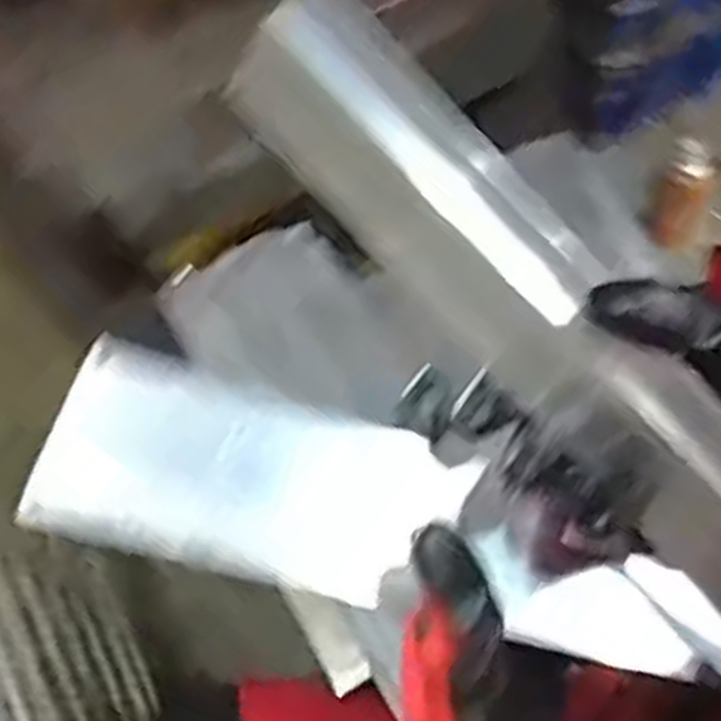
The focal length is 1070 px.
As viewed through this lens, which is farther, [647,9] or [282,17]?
[647,9]

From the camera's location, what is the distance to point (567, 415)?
0.402 m

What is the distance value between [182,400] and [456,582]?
124mm

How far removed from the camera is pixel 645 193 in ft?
4.067

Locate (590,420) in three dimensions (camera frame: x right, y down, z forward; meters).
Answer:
(0.088, 0.023, 0.399)

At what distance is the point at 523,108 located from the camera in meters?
0.755

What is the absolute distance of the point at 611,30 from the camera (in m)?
1.204

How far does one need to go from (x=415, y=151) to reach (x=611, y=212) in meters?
0.435

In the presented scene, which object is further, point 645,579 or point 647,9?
point 647,9

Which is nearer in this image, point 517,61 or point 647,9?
point 517,61

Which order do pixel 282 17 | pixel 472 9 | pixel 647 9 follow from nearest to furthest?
pixel 282 17
pixel 472 9
pixel 647 9

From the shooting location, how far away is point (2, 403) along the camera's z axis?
1.349m

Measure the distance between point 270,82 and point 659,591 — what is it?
9.89 inches

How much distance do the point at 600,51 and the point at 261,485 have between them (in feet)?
3.165

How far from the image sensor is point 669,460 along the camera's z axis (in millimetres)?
391

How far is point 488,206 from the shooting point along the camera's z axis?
0.391m

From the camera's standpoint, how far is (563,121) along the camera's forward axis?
0.770 m

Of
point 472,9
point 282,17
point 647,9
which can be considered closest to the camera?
point 282,17

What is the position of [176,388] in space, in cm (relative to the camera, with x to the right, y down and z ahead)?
(-6.6, 1.0, 41.6)

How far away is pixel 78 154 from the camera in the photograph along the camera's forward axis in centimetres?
69.4

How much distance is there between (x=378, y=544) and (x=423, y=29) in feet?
1.378

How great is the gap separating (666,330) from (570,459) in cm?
6.7

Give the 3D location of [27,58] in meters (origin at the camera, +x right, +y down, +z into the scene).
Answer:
(-0.187, -0.174, 0.649)
